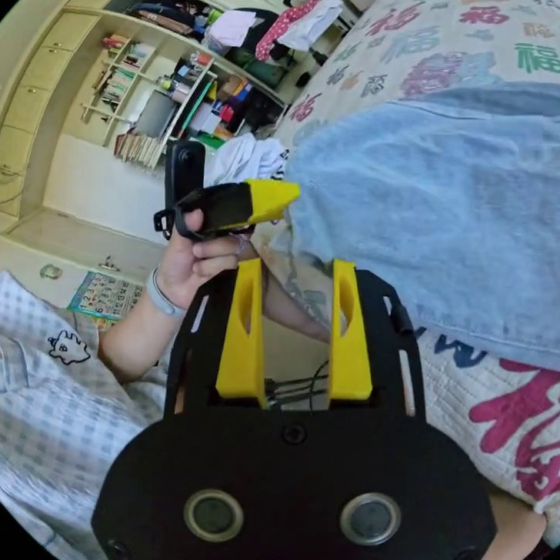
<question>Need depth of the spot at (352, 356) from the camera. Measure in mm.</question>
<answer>70 millimeters</answer>
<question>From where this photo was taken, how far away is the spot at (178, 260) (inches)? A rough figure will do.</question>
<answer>8 inches</answer>
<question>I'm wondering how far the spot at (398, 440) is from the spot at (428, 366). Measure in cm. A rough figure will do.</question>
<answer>22 centimeters</answer>
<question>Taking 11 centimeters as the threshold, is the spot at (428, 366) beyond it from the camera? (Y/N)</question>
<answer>Y</answer>
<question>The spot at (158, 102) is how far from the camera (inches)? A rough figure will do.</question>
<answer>61 inches</answer>
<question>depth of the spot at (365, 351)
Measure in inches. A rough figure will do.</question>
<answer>3 inches</answer>
